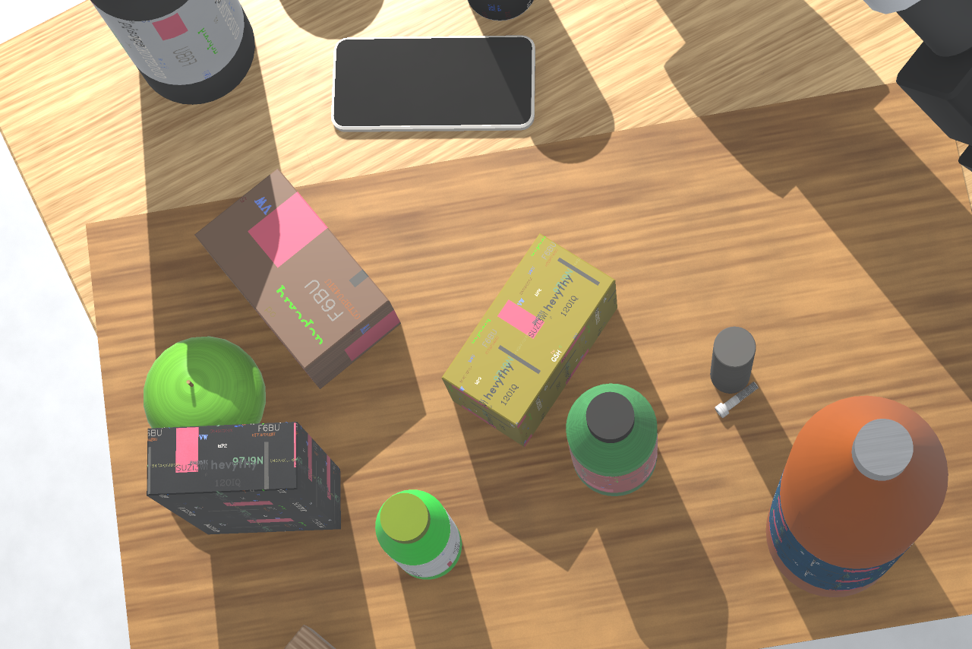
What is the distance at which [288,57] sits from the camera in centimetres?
143.4

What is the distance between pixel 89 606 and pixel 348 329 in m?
0.962

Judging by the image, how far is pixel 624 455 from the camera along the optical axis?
4.045ft

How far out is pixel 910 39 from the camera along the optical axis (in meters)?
1.396

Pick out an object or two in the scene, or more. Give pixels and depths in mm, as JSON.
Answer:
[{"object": "box", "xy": [299, 278], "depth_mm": 1322}]

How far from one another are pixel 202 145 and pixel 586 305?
0.326m

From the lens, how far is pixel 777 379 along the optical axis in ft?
4.404

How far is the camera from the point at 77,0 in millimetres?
2335

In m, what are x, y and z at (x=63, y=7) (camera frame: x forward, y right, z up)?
(2.334, -0.505, 0.379)

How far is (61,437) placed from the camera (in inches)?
86.78

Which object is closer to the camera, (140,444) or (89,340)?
(140,444)

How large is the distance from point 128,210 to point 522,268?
309 millimetres

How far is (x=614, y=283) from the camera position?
129.8cm

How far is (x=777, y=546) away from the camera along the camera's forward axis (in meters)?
1.253

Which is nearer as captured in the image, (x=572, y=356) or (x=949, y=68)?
(x=949, y=68)

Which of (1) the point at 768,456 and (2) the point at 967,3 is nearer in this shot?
(2) the point at 967,3

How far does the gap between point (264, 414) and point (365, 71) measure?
26.0cm

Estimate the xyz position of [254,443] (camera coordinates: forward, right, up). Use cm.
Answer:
(118.8, -14.1, -7.2)
